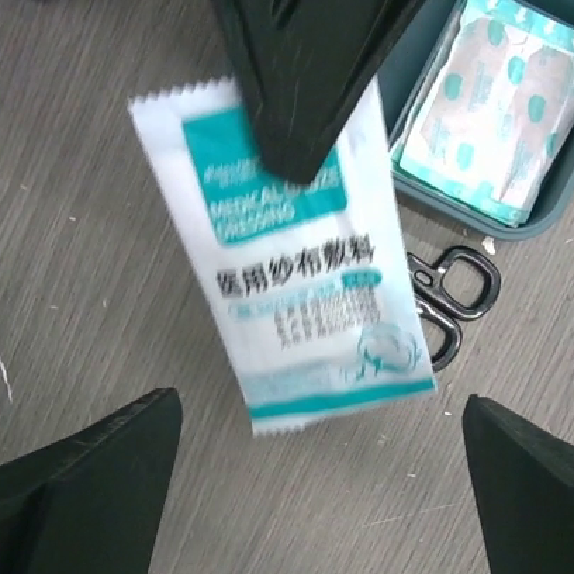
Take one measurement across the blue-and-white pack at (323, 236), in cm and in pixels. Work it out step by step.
Physical size ≈ 5.4 cm
Edge pixels: (194, 269), (396, 219)
Size in pixels = sqrt((396 - 194)^2 + (269 - 219)^2) = 208 px
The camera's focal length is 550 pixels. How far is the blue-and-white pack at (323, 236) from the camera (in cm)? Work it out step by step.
Depth = focal length * physical size / size in pixels = 550 * 5.4 / 208 = 14.3 cm
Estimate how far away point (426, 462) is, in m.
0.266
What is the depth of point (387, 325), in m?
0.155
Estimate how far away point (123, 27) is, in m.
0.252
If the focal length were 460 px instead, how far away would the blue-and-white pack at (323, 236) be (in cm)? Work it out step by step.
Depth = focal length * physical size / size in pixels = 460 * 5.4 / 208 = 11.9 cm
